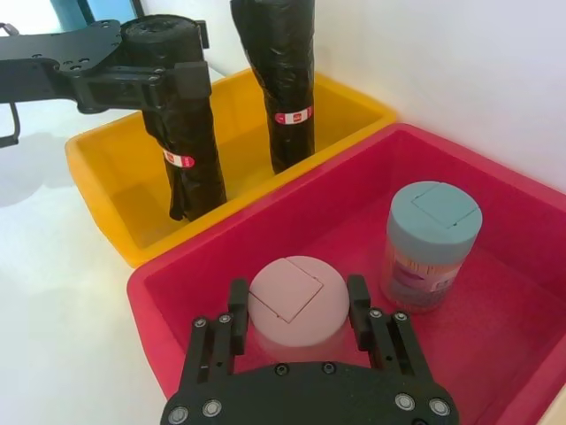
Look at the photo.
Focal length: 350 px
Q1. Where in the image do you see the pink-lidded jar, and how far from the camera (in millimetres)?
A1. <298, 305>, 161 millimetres

